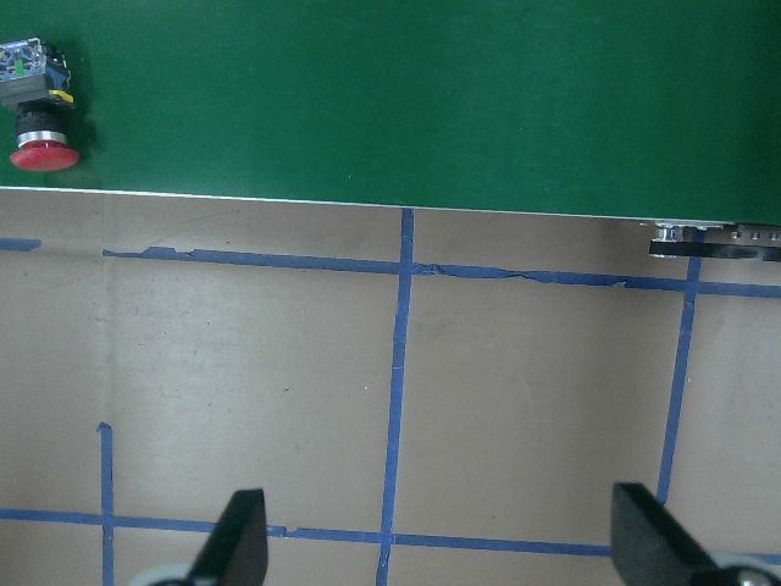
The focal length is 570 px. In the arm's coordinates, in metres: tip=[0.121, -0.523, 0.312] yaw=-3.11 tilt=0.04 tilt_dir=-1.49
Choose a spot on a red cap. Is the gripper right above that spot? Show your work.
Red cap: pixel (39, 155)
Spot straight below the gripper: (409, 335)
Gap right in the picture ≈ -0.241 m
Gap up in the picture ≈ 0.138 m
Picture right, in the arm's axes = (cos(yaw), sin(yaw)) = (cos(-3.11), sin(-3.11)) = (-1.000, -0.032)
Picture up, in the arm's axes = (-sin(yaw), cos(yaw)) = (0.032, -1.000)
Move = gap right × picture right + gap up × picture up = -0.241 × (-1.000, -0.032) + 0.138 × (0.032, -1.000) = (0.245, -0.130) m
Target = tip + move = (0.121, -0.523) + (0.245, -0.130) = (0.366, -0.653) m
Distance to move = √(0.245² + (-0.130)²) = 0.277 m
Lined up (within 0.02 m)? 0.277 ≥ 0.02, so no
